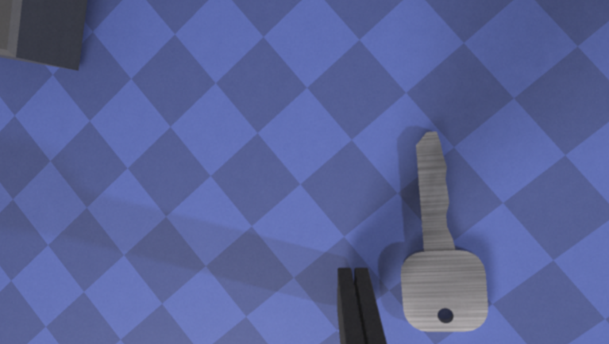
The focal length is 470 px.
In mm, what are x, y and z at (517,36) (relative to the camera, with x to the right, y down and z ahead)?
(52, -33, 113)

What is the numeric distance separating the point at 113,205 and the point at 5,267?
44mm

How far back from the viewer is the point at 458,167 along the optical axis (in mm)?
118

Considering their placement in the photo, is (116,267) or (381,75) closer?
(381,75)

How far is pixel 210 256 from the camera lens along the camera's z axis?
0.134m

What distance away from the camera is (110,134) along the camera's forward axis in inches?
5.44

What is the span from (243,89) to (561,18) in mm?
81

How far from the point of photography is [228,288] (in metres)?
0.133

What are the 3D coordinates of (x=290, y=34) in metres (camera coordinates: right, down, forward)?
(-0.004, -0.037, 0.125)

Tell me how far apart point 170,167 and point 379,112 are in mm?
61

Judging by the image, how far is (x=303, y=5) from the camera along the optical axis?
0.406 ft

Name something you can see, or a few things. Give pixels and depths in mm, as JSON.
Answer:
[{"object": "key", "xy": [439, 259], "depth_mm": 118}]

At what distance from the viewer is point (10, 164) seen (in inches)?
5.76

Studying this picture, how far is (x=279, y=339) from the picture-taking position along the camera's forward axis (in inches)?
5.16

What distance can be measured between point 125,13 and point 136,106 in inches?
1.06

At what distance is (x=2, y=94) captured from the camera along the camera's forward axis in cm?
14.5
